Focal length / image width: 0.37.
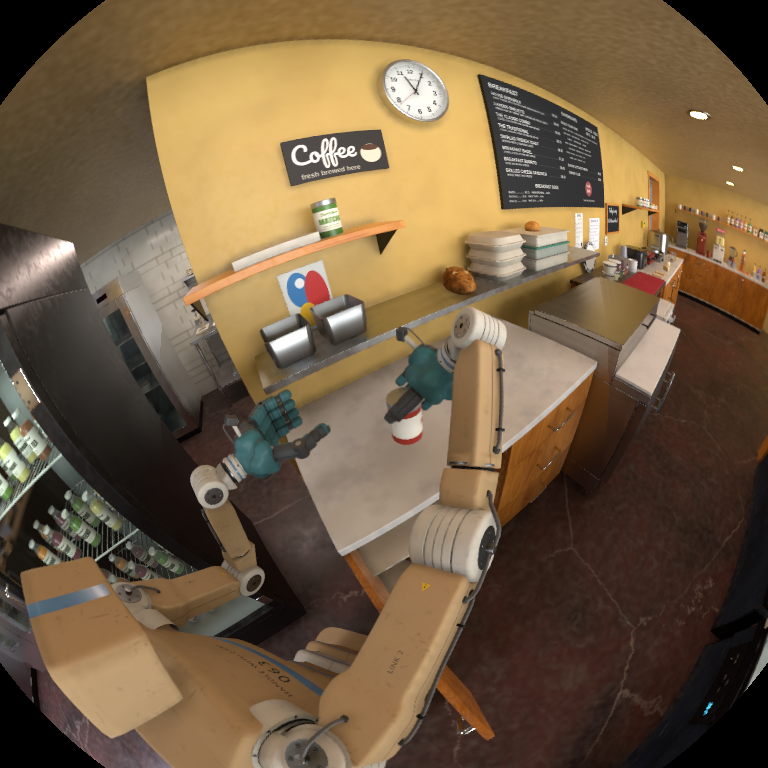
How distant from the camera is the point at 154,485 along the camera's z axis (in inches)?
26.54

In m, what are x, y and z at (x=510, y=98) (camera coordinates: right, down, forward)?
(0.664, -1.498, 0.851)

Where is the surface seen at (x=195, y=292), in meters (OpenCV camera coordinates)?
(-0.487, -0.237, 0.602)

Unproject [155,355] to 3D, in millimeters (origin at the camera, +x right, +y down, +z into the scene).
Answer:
(-2182, -272, 2114)

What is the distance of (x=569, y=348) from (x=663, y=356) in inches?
22.63

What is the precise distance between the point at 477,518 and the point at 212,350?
11.937 ft

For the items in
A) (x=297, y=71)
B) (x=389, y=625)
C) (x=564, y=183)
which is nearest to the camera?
(x=389, y=625)

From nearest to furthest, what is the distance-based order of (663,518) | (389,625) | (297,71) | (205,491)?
(389,625) → (205,491) → (297,71) → (663,518)

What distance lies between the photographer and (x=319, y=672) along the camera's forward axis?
481mm

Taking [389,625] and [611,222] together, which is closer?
[389,625]

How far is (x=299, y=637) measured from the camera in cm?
104.7

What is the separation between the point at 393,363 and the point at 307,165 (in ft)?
2.869

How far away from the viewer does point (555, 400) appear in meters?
0.872

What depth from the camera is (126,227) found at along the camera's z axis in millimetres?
1765

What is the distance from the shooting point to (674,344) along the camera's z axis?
3.186 feet

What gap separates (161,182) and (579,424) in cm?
316.0

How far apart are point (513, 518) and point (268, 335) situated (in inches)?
61.79

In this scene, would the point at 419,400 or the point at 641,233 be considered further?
the point at 641,233

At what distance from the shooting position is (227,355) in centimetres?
330.5

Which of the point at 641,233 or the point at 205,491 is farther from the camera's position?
the point at 641,233

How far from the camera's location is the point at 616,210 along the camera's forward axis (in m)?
1.782

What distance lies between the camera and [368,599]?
3.969 feet

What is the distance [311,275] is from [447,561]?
36.59 inches
